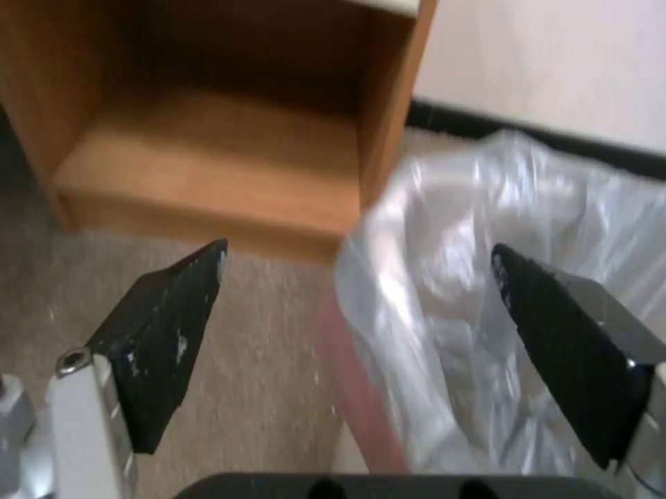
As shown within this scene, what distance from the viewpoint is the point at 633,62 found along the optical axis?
0.604m

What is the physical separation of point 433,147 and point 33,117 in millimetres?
614

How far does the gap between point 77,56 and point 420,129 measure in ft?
1.843

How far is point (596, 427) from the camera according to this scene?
80 mm

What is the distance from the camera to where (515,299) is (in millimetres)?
111

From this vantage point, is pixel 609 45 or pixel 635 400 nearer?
pixel 635 400

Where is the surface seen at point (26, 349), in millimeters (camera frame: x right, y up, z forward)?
(-318, -80, 348)

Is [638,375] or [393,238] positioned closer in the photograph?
[638,375]

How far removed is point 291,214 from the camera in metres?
0.415

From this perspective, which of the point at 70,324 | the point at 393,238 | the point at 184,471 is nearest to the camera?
the point at 393,238

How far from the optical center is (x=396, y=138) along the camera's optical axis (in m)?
0.341

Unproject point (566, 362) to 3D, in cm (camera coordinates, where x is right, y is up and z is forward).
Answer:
(6.4, -2.3, 8.9)

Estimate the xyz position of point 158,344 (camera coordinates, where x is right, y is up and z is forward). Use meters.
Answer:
(-0.043, -0.018, 0.083)

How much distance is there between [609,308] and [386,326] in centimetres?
6.1

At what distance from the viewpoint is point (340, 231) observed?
0.417m

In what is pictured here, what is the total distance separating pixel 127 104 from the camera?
461 millimetres

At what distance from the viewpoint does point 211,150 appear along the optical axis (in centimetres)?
44.7

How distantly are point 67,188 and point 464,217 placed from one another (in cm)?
42.8

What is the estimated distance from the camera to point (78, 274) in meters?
0.398

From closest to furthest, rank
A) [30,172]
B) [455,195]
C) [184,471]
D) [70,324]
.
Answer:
[455,195] < [184,471] < [70,324] < [30,172]

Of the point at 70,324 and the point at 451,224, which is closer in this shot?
the point at 451,224

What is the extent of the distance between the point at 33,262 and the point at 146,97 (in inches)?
8.32

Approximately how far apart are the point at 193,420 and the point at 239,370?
0.196 ft
